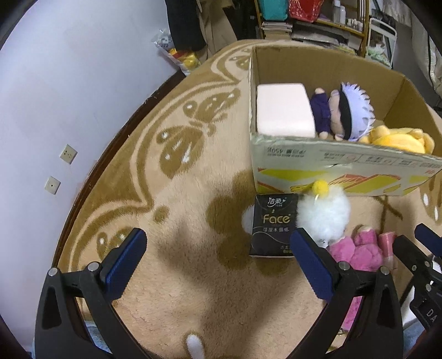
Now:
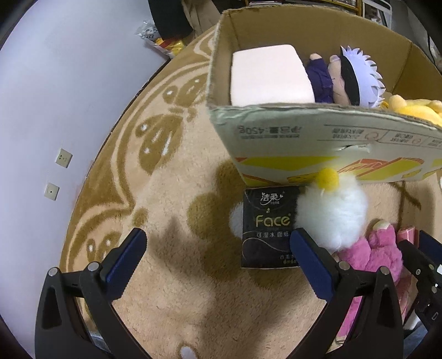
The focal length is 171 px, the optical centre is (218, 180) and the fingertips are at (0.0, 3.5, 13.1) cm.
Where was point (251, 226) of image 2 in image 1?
[259, 223]
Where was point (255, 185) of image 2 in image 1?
[263, 192]
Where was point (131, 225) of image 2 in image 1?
[152, 220]
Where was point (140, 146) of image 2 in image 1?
[161, 152]
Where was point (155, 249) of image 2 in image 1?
[175, 241]
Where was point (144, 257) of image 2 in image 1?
[163, 248]
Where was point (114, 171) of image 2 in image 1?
[133, 172]
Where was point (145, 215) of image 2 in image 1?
[166, 212]
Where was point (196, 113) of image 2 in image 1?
[216, 129]
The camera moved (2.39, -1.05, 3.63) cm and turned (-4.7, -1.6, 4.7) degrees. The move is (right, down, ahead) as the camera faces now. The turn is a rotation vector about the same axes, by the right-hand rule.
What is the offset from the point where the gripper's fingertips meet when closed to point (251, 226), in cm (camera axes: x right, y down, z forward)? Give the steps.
Match in image 1: (259, 223)
Lens distortion: small
Corrected for the turn = (259, 223) rotated by (4.7, 1.6, -4.7) degrees = (266, 205)
Parallax in y = 205 − 226 = -21 px
Pixels from centre = 205 − 180 = 25 px
Depth = (focal length × move down − pixels from centre × move ahead) ÷ parallax = (171 × (-1.05) − 25 × 3.63) ÷ (-21) = (-179.55 − 90.75) ÷ (-21) = -270.3 ÷ (-21) = 12.9 cm
Right of the camera ≈ 2.6 cm
Down from the camera ≈ 3.6 cm
Offset = (right, down, depth) − fingertips = (2.6, 3.6, 12.9) − (0.0, 3.5, 13.1) = (2.6, 0.1, -0.2) cm
Between the fingers? maybe
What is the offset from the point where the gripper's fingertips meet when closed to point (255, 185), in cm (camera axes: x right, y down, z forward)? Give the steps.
Match in image 1: (263, 192)
Lens distortion: too large to triangulate
Depth ≈ 14.6 cm
Right of the camera = (x − centre x) × depth ÷ focal length = (255 − 218) × 14.6 ÷ 171 = 3.2 cm
Down from the camera = (y − centre y) × depth ÷ focal length = (185 − 180) × 14.6 ÷ 171 = 0.4 cm
Offset = (right, down, depth) − fingertips = (3.2, 0.4, 14.6) − (0.0, 3.5, 13.1) = (3.2, -3.1, 1.5) cm
Between the fingers? no
